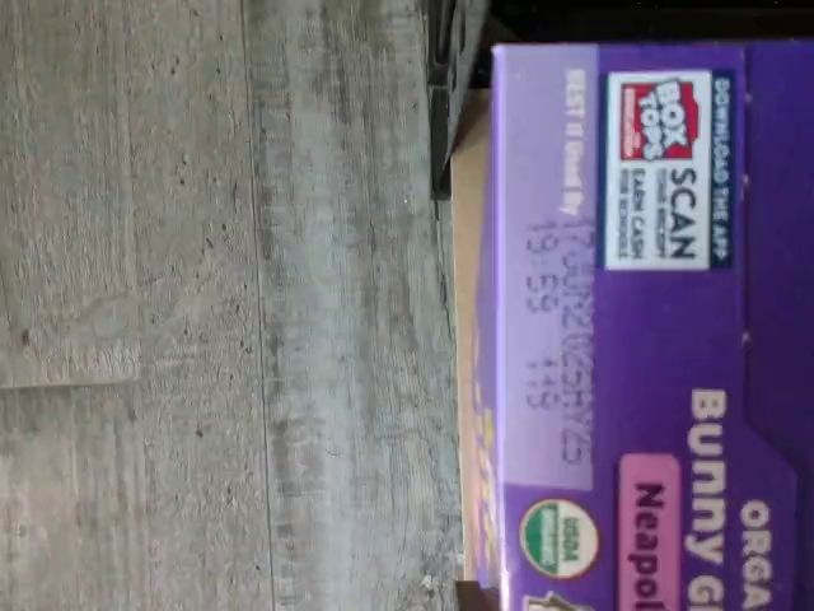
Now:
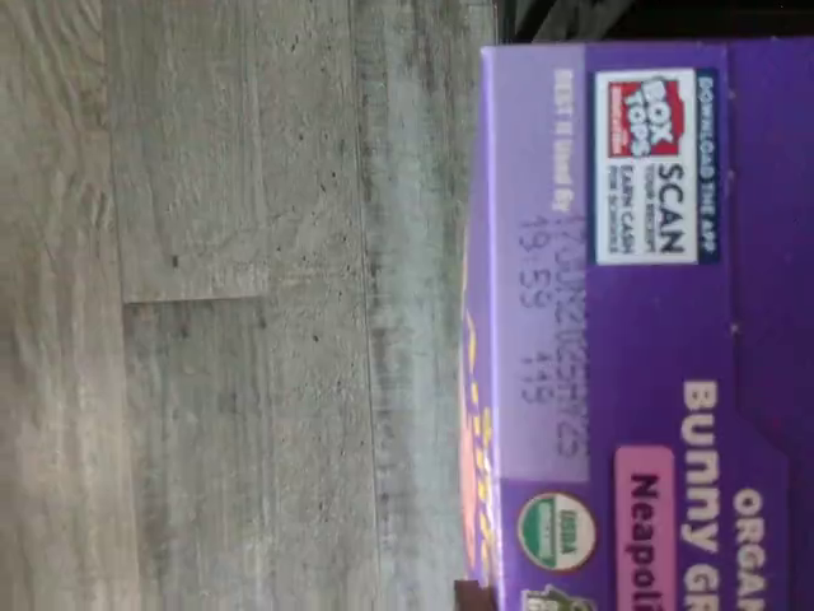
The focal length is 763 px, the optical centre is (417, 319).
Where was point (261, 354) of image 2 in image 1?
[130, 453]
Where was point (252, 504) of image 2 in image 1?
out of view
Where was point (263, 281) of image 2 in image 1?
[133, 362]
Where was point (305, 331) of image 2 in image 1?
[187, 424]
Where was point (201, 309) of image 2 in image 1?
[55, 398]
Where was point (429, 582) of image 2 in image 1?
out of view
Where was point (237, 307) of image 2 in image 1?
[100, 394]
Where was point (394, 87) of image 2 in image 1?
[300, 118]
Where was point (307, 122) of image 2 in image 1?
[190, 163]
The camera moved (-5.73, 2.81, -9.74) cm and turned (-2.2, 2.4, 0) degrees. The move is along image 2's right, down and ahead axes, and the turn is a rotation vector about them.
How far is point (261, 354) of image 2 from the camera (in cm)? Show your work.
Same point in image 1: (130, 453)
Lens distortion: small
With the camera's turn undone = (130, 453) rotated by (2.2, -2.4, 0) degrees = (95, 425)
Shift in x = 95 - 261 = -166 px
Pixels from centre = 95 - 417 = -322 px
Depth = (focal length · move right - pixels from centre · move ahead) / shift = (763 · (-5.73) - (-322) · (-9.74)) / (-166) = (-4371.99 - 3136.28) / (-166) = -7508.27 / (-166) = 45.2 cm
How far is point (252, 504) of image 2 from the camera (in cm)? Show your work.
Same point in image 1: out of view, so can't triangulate
Depth ≈ 46.0 cm
